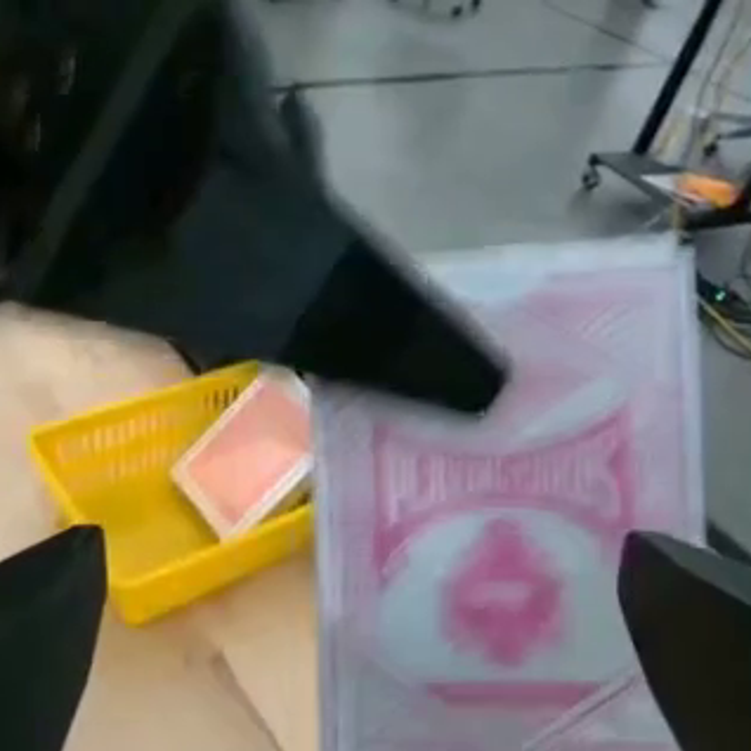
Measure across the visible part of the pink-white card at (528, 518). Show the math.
Physical size ≈ 6.4 cm
Edges: (319, 522), (702, 515)
Size in pixels = sqrt((702 - 319)^2 + (522 - 515)^2) = 383 px
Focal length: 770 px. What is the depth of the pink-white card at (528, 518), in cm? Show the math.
Depth = focal length * physical size / size in pixels = 770 * 6.4 / 383 = 12.9 cm
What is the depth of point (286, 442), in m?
0.425
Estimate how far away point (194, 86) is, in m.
0.116
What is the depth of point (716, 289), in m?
2.666
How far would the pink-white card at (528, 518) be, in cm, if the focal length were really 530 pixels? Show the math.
Depth = focal length * physical size / size in pixels = 530 * 6.4 / 383 = 8.9 cm
